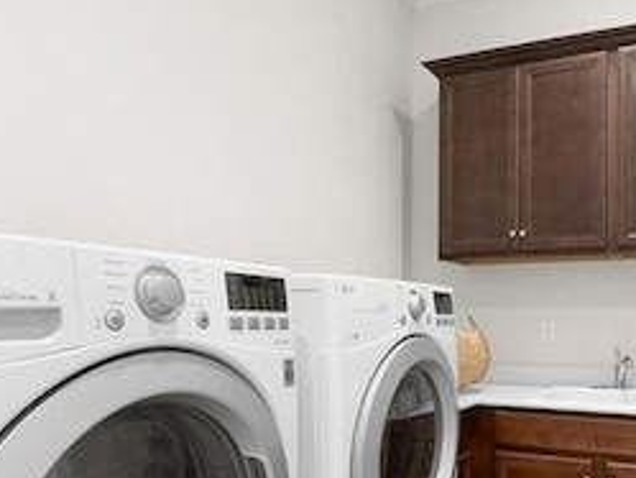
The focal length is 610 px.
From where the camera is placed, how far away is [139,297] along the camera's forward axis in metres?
0.88

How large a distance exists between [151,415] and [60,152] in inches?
35.2

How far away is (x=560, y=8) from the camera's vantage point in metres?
2.62

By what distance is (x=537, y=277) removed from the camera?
102 inches

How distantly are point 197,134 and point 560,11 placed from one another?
5.52 feet

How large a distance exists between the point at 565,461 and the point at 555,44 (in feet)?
5.19

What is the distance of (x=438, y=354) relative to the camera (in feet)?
5.03

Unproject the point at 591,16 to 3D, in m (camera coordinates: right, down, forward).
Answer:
(1.19, -0.95, 2.54)

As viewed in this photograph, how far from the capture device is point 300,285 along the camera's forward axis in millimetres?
1244

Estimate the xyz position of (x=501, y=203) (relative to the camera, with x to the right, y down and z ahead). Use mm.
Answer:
(768, -143, 2418)

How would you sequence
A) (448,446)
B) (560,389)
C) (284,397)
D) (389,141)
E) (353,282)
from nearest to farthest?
1. (284,397)
2. (353,282)
3. (448,446)
4. (560,389)
5. (389,141)

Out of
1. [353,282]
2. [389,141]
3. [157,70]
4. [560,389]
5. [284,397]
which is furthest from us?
[389,141]

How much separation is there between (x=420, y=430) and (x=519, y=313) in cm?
125

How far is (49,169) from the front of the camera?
5.39ft

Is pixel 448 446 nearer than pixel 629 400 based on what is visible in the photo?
Yes

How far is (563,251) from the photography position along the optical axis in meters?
2.25

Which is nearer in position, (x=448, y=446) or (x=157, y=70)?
(x=448, y=446)

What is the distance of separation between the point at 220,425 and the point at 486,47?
237 cm

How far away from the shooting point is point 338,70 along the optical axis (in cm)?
254

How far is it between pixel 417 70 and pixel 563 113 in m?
0.91

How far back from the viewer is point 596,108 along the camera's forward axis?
2.22 meters

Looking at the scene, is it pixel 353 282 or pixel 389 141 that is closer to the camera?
pixel 353 282

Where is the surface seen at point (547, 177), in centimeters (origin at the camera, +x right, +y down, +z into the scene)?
(92, -24, 231)
